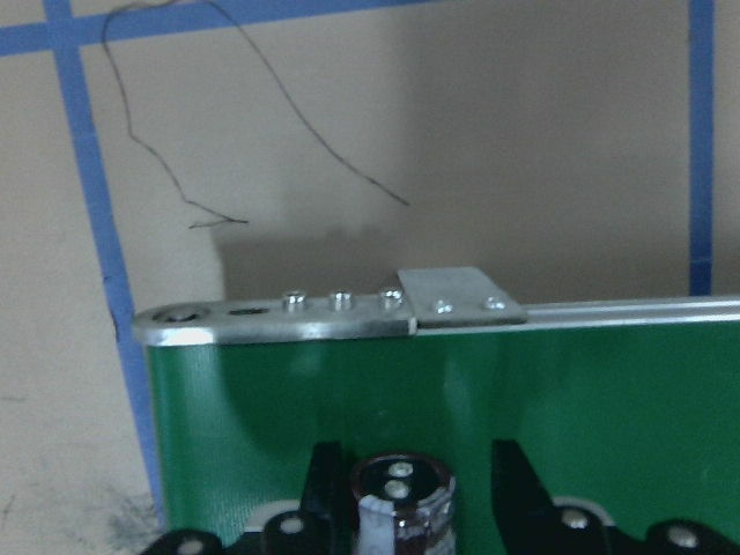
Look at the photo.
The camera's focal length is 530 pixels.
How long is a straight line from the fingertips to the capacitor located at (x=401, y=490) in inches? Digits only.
0.7

